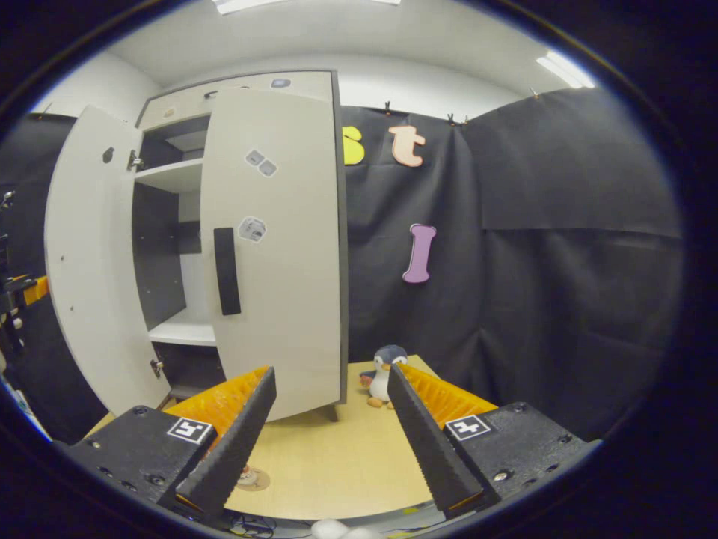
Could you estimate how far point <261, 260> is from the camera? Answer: 39.4 cm
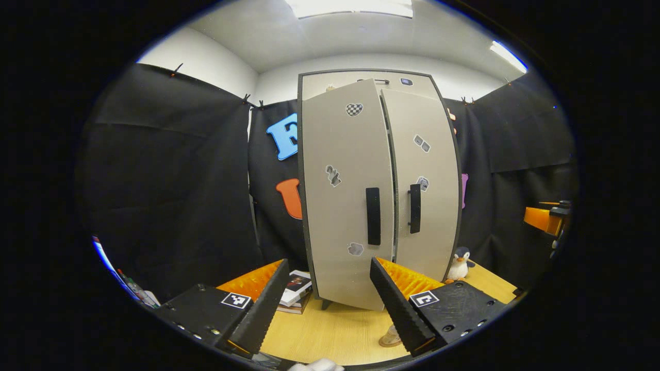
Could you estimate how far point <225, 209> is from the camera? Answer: 81.8 cm
